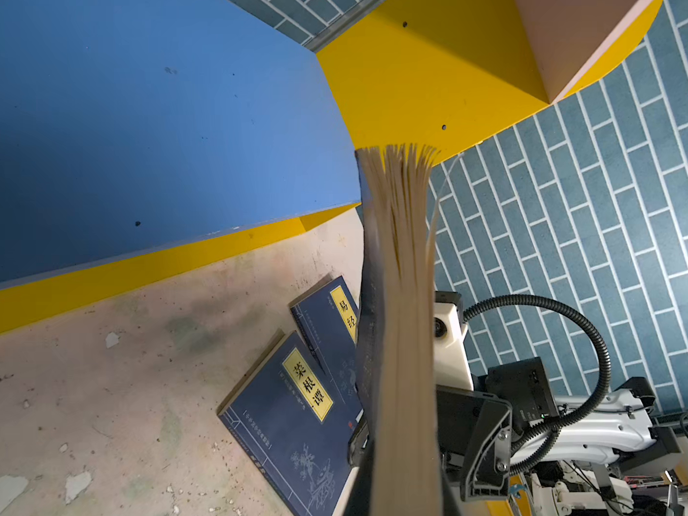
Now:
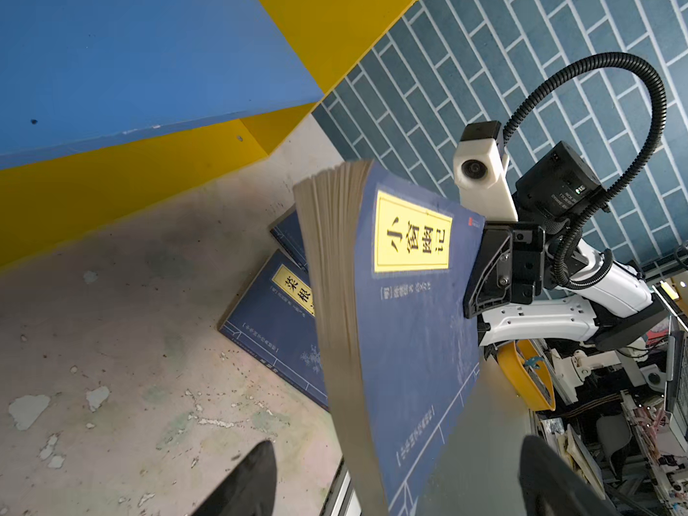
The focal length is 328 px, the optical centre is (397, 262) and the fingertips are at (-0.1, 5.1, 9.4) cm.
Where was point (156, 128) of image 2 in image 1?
[235, 228]
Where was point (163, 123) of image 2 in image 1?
[242, 224]
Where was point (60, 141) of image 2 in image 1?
[155, 244]
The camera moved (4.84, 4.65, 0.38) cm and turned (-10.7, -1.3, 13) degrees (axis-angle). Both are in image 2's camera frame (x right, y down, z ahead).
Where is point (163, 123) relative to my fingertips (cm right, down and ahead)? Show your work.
Match in image 1: (242, 224)
Lens distortion: small, but non-square pixels can throw off triangulation
Depth: about 22.8 cm
Right of the camera: about -16.3 cm
Down from the camera: about -9.1 cm
From the fingertips = (right, down, depth) - fingertips = (-16.3, -9.1, 22.8) - (-0.1, 5.1, 9.4) = (-16.2, -14.2, 13.4) cm
Between the fingers? no
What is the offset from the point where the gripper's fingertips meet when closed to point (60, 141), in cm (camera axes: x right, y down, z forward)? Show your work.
Match in image 1: (155, 244)
Lens distortion: small
Corrected for the turn = (155, 244) rotated by (10.7, 1.3, -13) degrees = (159, 237)
Parallax in x = 159 - 60 = 99 px
Pixels from centre = 159 - 397 = -238 px
Depth = (focal length * move right - pixels from centre * move ahead) / parallax = (328 * 4.84 - (-238) * 0.38) / 99 = (1587.52 - (-90.44)) / 99 = 1677.96 / 99 = 16.9 cm
Right of the camera: about -17.3 cm
Down from the camera: about -5.9 cm
From the fingertips = (right, down, depth) - fingertips = (-17.3, -5.9, 16.9) - (-0.1, 5.1, 9.4) = (-17.2, -11.0, 7.5) cm
Between the fingers? no
